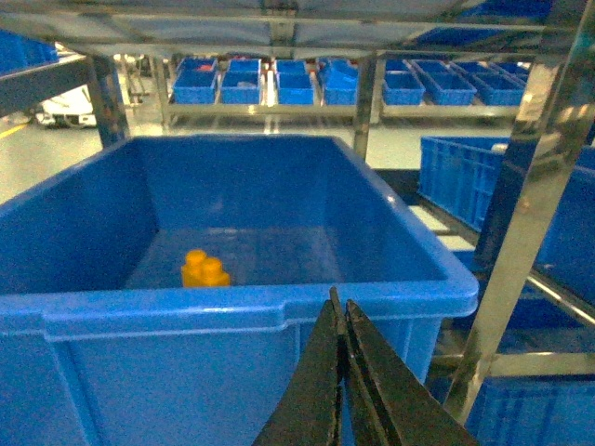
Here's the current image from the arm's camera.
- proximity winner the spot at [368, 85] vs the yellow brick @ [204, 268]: yellow brick @ [204, 268]
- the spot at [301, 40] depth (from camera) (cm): 65.5
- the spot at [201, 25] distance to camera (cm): 52.9
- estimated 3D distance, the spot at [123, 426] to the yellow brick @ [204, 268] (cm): 23.8
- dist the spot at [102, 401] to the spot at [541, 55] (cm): 38.4
